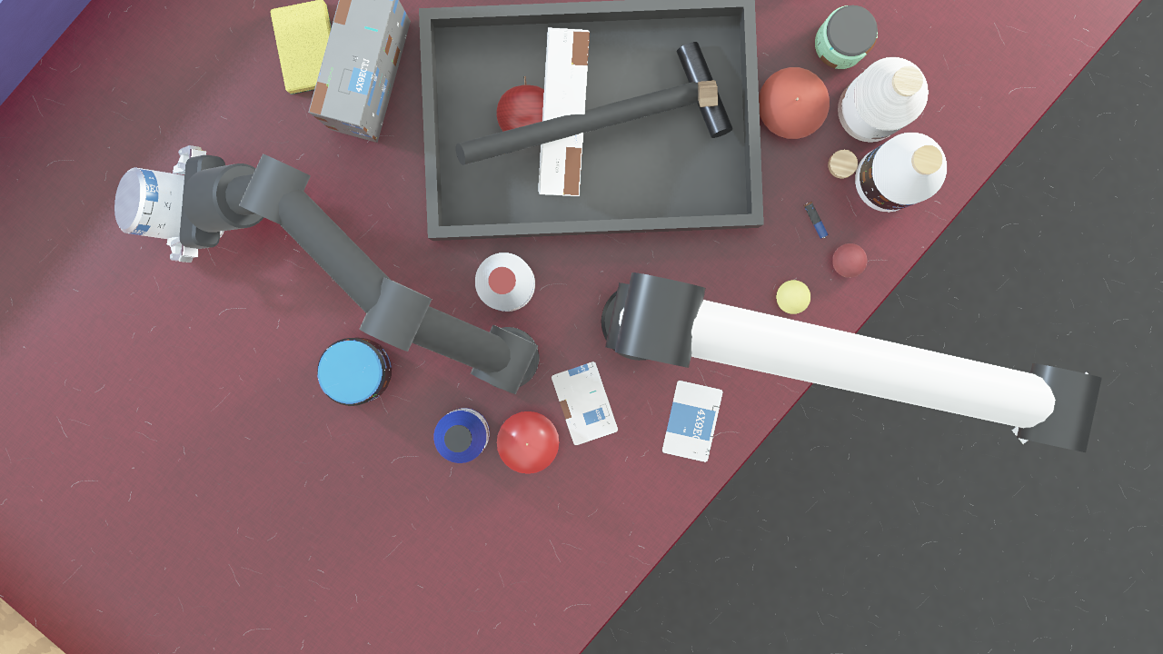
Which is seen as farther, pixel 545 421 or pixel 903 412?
pixel 903 412

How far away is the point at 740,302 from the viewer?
257.3cm

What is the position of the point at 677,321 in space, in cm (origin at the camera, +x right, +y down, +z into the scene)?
(8.5, -0.5, 196.4)

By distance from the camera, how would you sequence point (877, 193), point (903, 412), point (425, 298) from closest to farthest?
point (425, 298), point (877, 193), point (903, 412)

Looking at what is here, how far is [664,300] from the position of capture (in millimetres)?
1961

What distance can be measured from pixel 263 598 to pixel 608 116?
0.687 metres

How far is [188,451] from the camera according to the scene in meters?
2.573

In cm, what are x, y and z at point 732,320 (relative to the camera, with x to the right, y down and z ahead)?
(13.6, -0.6, 199.3)

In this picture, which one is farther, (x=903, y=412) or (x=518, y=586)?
(x=903, y=412)

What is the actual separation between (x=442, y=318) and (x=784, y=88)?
496 millimetres

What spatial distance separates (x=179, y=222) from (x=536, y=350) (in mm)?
428

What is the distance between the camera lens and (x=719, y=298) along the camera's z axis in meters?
2.573

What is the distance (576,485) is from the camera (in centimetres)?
257.3

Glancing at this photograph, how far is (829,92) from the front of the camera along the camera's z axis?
257.3cm

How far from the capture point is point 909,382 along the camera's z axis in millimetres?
2051

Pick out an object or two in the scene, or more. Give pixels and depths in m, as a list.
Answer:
- block (708,94): 2.510 m

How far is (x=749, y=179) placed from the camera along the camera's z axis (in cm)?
252.1

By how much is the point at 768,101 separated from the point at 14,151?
2.876 feet
